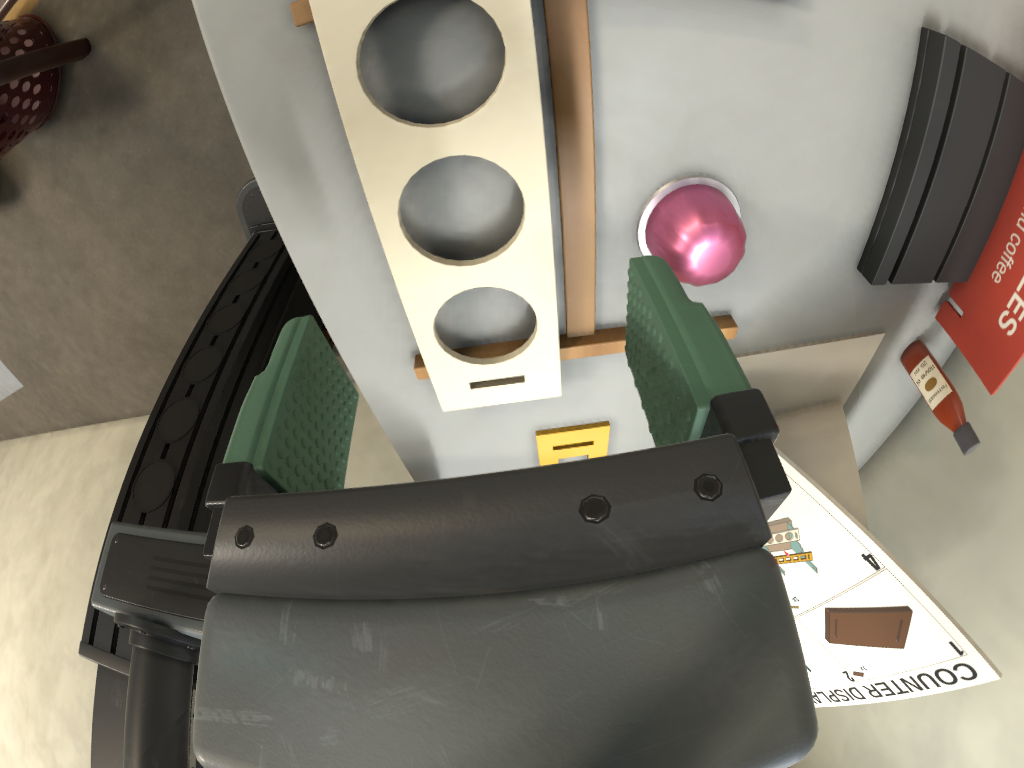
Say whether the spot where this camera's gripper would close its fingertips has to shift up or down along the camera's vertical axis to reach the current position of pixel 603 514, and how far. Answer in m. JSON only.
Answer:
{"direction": "down", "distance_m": 0.034}

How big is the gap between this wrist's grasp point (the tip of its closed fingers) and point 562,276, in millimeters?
101

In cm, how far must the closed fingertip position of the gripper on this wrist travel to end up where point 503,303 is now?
10.0

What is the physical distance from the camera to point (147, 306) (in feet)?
3.450

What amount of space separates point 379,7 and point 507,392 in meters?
0.203

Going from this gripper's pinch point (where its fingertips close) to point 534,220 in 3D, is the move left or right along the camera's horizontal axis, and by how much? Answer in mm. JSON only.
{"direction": "right", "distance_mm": 20}

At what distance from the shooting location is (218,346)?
0.489m

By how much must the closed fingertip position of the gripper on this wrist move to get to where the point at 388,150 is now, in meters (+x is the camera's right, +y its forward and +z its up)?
(-0.035, 0.014, 0.071)

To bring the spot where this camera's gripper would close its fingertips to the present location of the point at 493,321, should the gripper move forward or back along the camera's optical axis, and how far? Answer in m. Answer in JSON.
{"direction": "forward", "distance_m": 0.106}

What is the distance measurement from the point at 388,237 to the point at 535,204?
6.2cm

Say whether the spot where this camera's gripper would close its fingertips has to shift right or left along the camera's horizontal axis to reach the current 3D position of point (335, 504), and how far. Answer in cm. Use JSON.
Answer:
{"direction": "left", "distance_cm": 1.9}

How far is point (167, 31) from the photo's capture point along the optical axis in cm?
51.4

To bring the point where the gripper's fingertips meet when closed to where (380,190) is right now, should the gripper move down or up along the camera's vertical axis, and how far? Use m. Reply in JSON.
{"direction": "up", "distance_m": 0.060}

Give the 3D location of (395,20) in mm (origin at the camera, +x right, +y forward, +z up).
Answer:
(-42, 118, 132)

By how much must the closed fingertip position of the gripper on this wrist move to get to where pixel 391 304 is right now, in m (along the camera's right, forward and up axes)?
(-0.052, 0.091, 0.026)

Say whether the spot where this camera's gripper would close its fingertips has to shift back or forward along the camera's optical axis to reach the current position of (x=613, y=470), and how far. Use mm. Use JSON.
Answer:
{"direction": "back", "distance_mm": 64}

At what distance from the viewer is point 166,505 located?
34.0 centimetres

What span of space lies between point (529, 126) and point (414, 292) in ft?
0.297

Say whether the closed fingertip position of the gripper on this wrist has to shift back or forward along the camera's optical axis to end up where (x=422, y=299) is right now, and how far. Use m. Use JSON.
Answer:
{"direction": "forward", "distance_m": 0.069}

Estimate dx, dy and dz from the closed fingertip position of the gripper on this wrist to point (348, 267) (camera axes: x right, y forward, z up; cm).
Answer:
(-6.9, 7.1, 4.2)
